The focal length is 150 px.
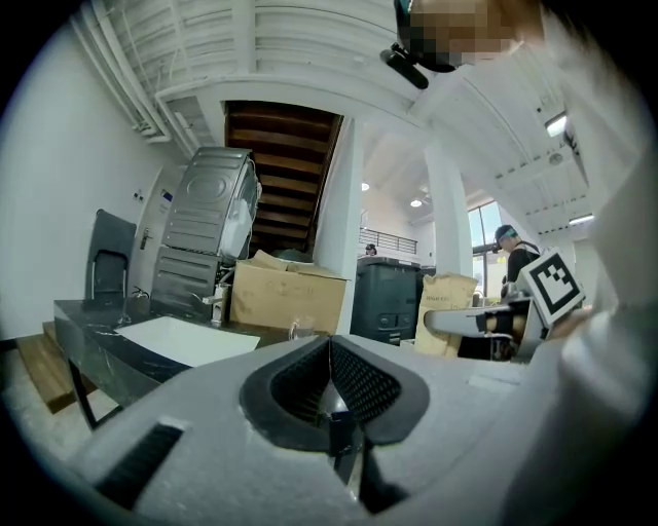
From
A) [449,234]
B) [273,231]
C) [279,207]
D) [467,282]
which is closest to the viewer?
[467,282]

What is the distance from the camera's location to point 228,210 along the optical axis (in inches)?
36.43

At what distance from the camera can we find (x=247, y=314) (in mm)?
651

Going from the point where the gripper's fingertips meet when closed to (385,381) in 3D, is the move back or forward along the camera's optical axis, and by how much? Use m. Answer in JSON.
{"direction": "back", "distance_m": 0.051}

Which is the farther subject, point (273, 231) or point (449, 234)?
point (273, 231)

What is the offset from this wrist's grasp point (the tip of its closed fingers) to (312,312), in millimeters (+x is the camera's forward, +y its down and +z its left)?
(588, 200, 87)

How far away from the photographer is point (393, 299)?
3.747 feet

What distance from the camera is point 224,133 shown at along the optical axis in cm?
129.3

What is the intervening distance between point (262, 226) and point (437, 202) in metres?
2.427

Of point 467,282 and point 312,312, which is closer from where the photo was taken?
point 467,282

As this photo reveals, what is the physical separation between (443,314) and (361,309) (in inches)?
42.07

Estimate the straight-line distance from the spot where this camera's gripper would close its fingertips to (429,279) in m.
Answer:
0.161

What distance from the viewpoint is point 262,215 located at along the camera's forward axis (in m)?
2.234

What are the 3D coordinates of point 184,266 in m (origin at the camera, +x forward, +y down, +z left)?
(0.796, 0.052, 0.940)

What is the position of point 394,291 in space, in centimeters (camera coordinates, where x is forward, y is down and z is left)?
(115.6, 25.8, -51.3)

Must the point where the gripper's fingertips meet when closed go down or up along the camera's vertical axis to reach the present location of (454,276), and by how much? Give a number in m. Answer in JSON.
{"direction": "up", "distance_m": 0.028}

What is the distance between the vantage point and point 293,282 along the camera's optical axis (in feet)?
2.223

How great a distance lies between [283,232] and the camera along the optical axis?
8.179 ft

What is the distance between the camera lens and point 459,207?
3.485 ft

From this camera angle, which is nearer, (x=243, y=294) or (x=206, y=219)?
(x=243, y=294)

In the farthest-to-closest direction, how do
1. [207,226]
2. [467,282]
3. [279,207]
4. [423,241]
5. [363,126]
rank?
[423,241]
[279,207]
[363,126]
[207,226]
[467,282]

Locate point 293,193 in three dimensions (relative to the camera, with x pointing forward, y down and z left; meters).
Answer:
(2.039, -0.906, 0.494)

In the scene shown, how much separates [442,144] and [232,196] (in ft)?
6.609

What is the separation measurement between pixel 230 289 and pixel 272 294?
0.684 feet

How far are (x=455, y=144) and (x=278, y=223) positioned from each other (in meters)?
2.705

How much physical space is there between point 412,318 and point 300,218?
6.614 feet

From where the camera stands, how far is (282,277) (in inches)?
26.40
